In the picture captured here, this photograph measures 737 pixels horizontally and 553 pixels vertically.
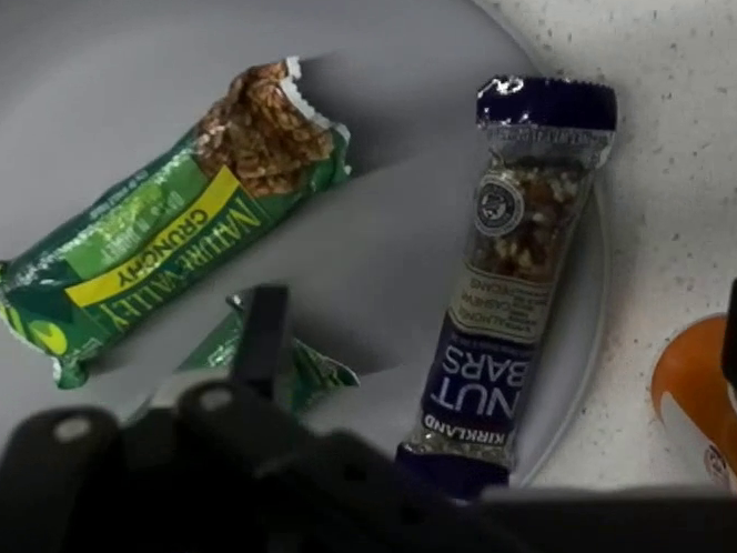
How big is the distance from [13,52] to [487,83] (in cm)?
15.2

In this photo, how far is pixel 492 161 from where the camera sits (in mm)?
272

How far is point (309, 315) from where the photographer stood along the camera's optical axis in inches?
11.75

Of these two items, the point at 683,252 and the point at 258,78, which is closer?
the point at 258,78

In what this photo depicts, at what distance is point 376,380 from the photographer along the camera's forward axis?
31.1 centimetres

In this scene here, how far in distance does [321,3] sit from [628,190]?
0.131 meters

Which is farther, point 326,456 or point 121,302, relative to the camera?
point 121,302

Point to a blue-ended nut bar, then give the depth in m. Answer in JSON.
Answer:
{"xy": [493, 311], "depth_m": 0.282}

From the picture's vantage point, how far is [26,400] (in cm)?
29.7

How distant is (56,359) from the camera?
10.90 inches

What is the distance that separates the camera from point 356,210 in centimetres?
28.5

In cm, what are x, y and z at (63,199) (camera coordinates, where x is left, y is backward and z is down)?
(10.3, -27.1, -2.6)

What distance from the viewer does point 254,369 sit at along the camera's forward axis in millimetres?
123

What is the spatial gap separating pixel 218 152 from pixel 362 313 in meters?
0.088

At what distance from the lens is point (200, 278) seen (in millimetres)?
268

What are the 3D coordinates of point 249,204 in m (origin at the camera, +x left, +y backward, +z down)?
(0.037, -0.252, -0.022)

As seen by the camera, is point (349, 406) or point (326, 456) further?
point (349, 406)

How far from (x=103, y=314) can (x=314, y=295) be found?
0.245 ft
